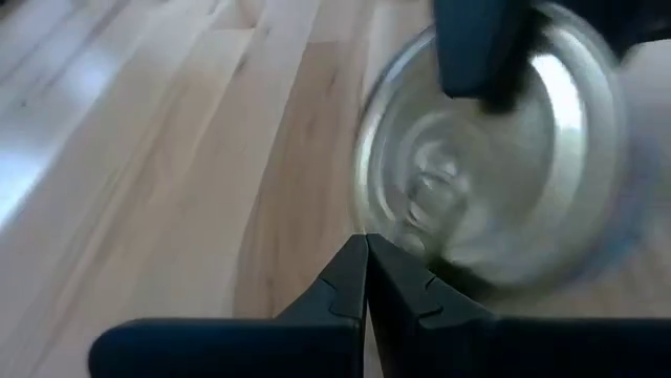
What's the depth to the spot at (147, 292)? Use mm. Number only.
145

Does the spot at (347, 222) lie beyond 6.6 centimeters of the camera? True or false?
True

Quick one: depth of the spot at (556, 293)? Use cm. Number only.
12.8

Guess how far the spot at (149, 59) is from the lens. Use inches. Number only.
9.7

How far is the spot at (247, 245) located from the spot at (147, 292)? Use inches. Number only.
1.8

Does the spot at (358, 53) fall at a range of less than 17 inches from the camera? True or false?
True

